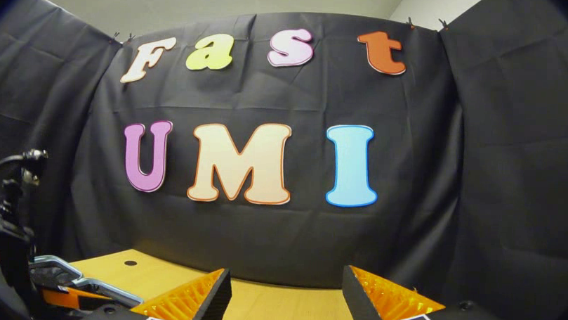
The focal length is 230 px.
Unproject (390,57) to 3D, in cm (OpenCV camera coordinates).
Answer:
(45.5, -50.9, 80.3)

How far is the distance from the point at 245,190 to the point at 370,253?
1.649ft

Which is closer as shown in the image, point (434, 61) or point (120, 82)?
point (434, 61)

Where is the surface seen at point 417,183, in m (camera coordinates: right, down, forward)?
(0.477, 0.092, 0.702)

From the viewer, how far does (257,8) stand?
74.40 inches

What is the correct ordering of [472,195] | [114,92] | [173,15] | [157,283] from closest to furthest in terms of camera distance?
[157,283] < [472,195] < [114,92] < [173,15]

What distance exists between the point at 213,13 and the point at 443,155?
2.598m

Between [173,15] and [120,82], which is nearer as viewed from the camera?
[120,82]

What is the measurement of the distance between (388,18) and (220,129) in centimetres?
238.1

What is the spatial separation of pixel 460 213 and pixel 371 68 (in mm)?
752

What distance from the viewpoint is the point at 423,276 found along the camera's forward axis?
667 mm

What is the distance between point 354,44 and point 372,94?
0.956ft

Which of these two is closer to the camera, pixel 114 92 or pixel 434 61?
pixel 434 61

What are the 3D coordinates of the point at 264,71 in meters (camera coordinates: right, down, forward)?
(-0.079, -0.401, 0.836)

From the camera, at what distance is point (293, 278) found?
0.688 m

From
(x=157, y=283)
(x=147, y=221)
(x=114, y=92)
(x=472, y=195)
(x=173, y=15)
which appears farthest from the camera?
(x=173, y=15)

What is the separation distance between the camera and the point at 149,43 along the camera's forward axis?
94.2 centimetres

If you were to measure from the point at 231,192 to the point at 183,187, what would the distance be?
187 millimetres

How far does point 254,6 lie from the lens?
6.091 ft

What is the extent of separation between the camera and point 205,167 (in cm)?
76.5

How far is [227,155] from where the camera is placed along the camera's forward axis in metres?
0.769

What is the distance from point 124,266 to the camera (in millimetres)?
603

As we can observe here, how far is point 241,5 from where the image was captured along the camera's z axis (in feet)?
5.976
